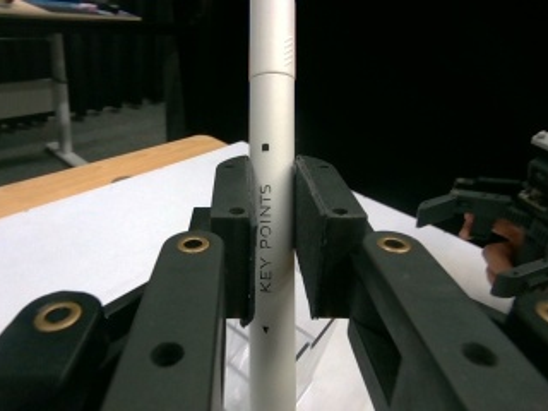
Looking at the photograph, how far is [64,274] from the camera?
13.40 inches

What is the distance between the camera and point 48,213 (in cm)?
41.2

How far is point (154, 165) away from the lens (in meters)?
0.599

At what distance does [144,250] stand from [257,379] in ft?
1.079

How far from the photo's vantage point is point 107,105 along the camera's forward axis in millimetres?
2439

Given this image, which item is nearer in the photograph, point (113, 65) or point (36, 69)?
point (36, 69)

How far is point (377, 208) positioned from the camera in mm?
585

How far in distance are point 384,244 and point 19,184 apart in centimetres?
54.6

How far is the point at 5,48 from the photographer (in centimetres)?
172.5

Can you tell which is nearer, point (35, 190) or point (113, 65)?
point (35, 190)

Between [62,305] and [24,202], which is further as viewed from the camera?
[24,202]

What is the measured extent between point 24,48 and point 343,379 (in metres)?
2.208

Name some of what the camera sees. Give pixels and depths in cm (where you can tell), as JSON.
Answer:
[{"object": "table", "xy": [11, 266], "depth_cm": 33.5}, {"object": "white pen", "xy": [271, 172], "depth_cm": 9.7}, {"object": "clear box", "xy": [307, 338]}]

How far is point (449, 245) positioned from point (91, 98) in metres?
2.412

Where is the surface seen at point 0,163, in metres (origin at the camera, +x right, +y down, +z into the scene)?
(-1.318, -0.203, 1.691)

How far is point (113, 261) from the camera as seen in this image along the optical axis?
1.216ft

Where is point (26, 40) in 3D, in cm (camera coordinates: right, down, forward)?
(-125.8, -84.2, 178.9)

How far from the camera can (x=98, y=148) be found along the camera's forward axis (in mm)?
2029
